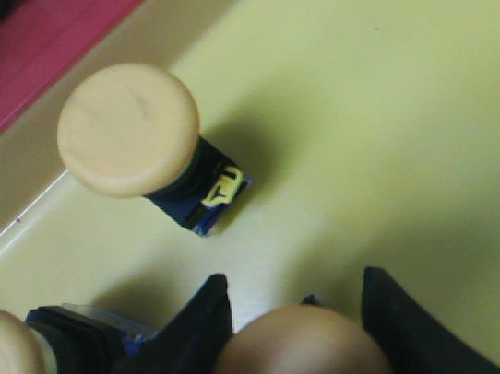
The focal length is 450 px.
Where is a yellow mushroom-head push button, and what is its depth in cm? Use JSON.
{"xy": [130, 142], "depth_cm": 12.0}
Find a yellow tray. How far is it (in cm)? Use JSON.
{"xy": [402, 112], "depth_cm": 19.3}
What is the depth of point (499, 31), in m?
0.198
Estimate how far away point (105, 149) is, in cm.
12.0
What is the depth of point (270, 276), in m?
0.182
